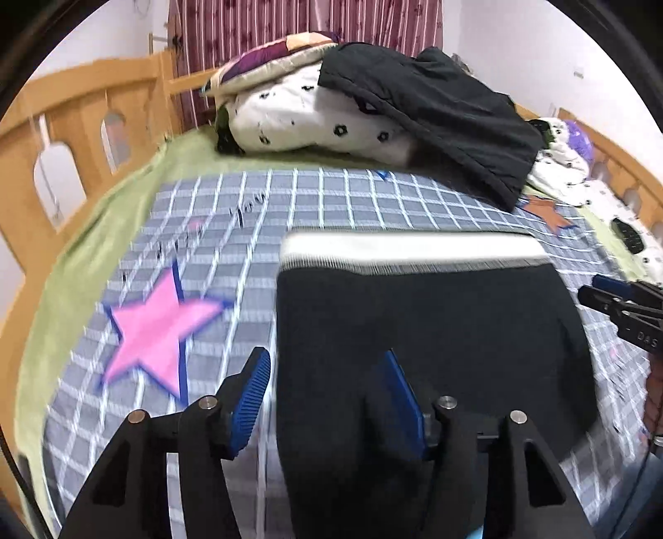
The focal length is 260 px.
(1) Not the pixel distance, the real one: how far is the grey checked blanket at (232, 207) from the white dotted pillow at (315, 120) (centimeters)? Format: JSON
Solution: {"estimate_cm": 23.5}
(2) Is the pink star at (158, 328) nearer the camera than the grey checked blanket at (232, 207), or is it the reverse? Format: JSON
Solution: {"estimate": "pink star"}
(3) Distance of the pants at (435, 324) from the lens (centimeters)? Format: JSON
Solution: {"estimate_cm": 17.8}
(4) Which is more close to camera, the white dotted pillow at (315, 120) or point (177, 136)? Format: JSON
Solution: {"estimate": "white dotted pillow at (315, 120)"}
